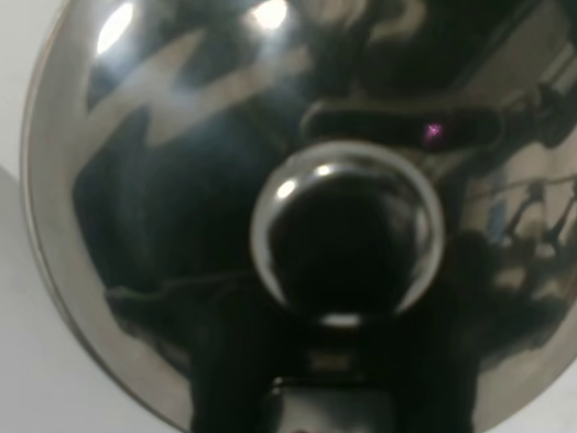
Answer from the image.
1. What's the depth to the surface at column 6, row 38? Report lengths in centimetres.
Roughly 29.4 centimetres
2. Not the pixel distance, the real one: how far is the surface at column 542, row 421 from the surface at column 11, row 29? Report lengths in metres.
Roughly 0.294 metres
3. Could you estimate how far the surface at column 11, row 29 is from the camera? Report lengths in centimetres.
Roughly 28.7 centimetres
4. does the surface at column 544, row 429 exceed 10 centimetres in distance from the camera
Yes
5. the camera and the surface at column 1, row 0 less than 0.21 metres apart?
No
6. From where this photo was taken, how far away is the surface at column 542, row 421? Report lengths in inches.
Roughly 12.4 inches
